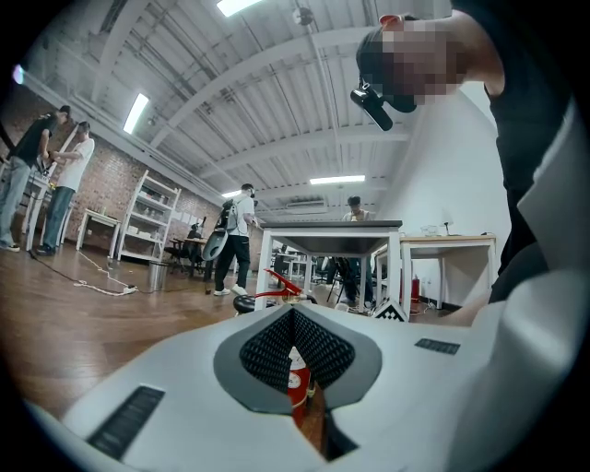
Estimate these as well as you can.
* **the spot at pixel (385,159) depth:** 262 centimetres
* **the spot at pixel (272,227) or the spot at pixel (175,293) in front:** The spot at pixel (272,227)
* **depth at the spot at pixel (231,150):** 280 centimetres
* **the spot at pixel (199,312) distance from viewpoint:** 94 centimetres
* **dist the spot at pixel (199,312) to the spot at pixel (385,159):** 408 centimetres
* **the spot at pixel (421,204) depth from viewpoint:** 194 centimetres
